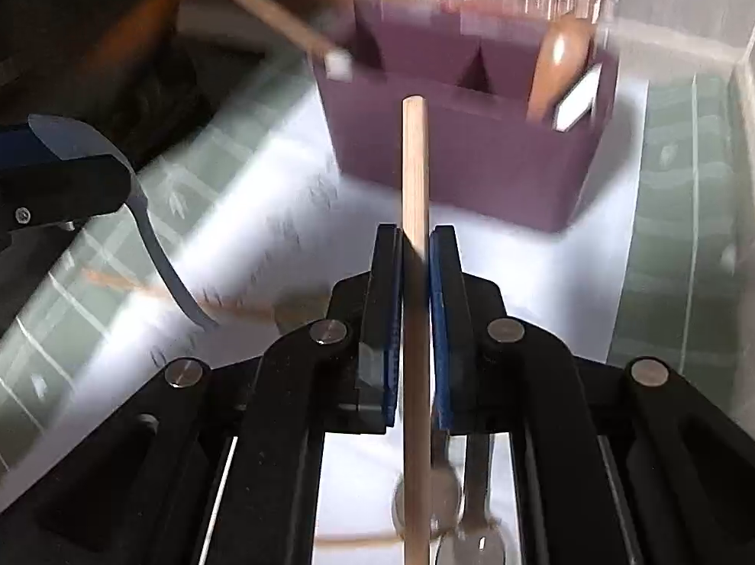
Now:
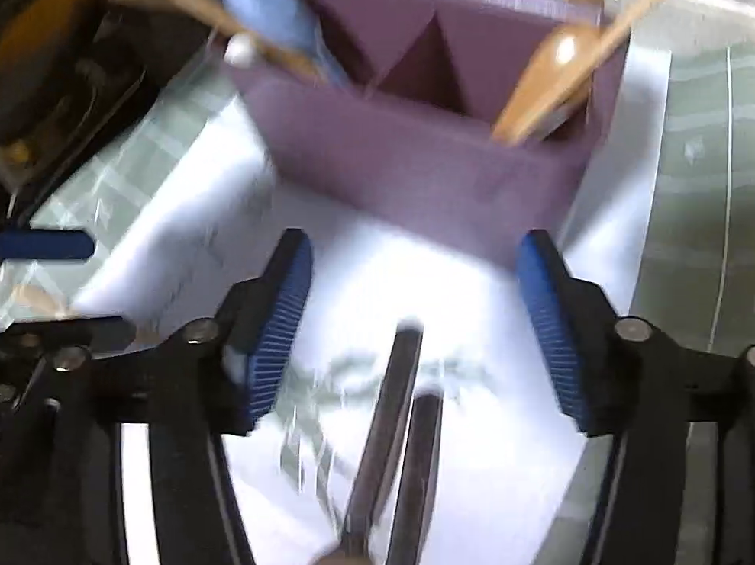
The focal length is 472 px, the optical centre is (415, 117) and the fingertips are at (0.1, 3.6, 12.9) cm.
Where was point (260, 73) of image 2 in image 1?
[352, 83]
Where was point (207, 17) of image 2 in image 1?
[298, 36]
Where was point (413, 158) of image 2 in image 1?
[470, 144]
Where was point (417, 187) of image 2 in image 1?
[469, 169]
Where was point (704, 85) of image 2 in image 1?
[675, 103]
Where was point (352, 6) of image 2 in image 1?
[409, 39]
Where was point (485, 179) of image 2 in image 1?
[523, 156]
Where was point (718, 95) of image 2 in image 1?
[686, 110]
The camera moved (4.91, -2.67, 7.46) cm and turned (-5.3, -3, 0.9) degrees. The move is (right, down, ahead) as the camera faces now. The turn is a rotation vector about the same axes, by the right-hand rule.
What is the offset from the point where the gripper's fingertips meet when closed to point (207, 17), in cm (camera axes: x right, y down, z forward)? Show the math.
Same point in image 1: (298, 36)
Lens distortion: too large to triangulate
Estimated depth: about 21.9 cm
Right of the camera: about -10.6 cm
Down from the camera: about -5.1 cm
Offset = (right, down, depth) - fingertips = (-10.6, -5.1, 21.9) - (0.1, 3.6, 12.9) = (-10.7, -8.7, 9.0) cm
Is that point where the fingertips would close? no
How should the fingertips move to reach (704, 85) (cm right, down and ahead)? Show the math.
Same point in image 1: (675, 103)
Lens distortion: too large to triangulate
Estimated depth: about 28.2 cm
Right of the camera: about 20.1 cm
Down from the camera: about -2.2 cm
Offset = (right, down, depth) - fingertips = (20.1, -2.2, 28.2) - (0.1, 3.6, 12.9) = (20.0, -5.8, 15.3) cm
Is that point where the fingertips would close? no
